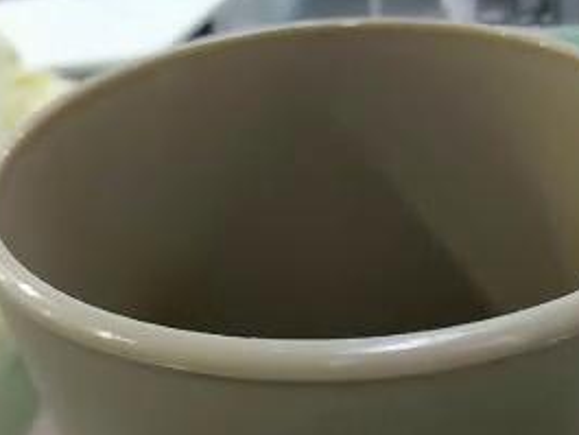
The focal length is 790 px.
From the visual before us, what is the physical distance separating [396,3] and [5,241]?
14.232 ft

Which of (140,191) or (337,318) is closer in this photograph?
(140,191)

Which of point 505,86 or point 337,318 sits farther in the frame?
point 337,318

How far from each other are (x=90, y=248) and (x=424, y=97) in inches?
2.22

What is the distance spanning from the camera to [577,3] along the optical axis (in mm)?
2167

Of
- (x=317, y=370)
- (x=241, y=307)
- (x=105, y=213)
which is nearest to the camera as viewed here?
(x=317, y=370)

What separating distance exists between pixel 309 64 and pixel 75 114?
0.04 metres

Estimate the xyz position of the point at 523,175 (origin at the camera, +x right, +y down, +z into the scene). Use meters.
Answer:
(0.036, -0.007, 0.120)

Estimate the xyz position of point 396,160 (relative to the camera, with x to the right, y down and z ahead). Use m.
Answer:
(0.017, -0.009, 0.129)

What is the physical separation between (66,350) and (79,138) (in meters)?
0.04

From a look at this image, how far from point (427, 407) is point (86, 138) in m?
0.07

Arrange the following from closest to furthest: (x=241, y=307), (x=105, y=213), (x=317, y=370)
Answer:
(x=317, y=370), (x=105, y=213), (x=241, y=307)

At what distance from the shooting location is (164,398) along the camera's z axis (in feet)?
0.21

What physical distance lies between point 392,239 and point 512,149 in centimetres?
2.7

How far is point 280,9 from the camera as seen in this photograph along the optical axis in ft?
14.42

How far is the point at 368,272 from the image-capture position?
139 millimetres

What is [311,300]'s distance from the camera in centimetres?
14.0

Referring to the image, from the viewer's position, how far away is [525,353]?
6.0 centimetres

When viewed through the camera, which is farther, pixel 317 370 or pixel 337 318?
pixel 337 318

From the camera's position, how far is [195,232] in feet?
0.42

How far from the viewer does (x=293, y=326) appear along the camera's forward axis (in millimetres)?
141

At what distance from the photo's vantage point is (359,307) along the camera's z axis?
0.465 ft

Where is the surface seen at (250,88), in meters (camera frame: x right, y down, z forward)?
(-0.006, -0.020, 0.123)
